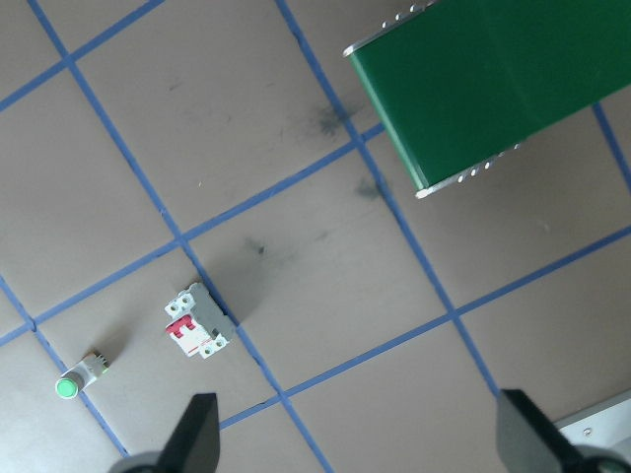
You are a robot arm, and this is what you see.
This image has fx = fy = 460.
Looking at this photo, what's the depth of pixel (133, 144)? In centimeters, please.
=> 53.2
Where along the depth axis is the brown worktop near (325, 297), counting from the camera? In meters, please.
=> 0.556
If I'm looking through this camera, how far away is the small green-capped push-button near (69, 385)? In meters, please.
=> 0.535
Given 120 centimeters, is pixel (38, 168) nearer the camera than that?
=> yes
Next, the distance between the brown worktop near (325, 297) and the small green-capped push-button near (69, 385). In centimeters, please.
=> 32.0
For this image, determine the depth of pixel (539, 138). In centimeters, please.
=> 50.2
